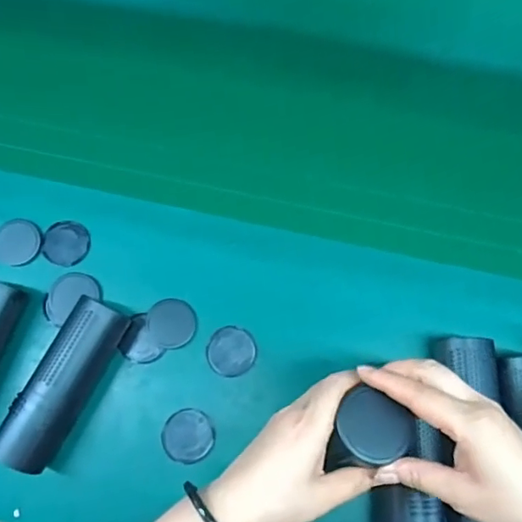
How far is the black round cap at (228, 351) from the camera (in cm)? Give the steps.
Edge pixels: (231, 325), (231, 377)
Actual span ≈ 5.3 cm
Apparent span = 377 - 325 = 52 px
Focal length ≈ 520 px
Depth = focal length * actual span / apparent span = 520 * 5.3 / 52 = 53.0 cm
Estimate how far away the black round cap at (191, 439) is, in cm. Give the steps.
Edge pixels: (188, 407), (188, 464)
Actual span ≈ 5.6 cm
Apparent span = 464 - 407 = 57 px
Depth = focal length * actual span / apparent span = 520 * 5.6 / 57 = 51.1 cm
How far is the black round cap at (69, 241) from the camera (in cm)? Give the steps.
Edge pixels: (42, 243), (90, 243)
Actual span ≈ 5.3 cm
Apparent span = 90 - 42 = 48 px
Depth = focal length * actual span / apparent span = 520 * 5.3 / 48 = 57.4 cm
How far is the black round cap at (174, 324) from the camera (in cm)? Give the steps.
Edge pixels: (146, 324), (197, 324)
Actual span ≈ 5.3 cm
Apparent span = 197 - 146 = 51 px
Depth = focal length * actual span / apparent span = 520 * 5.3 / 51 = 54.0 cm
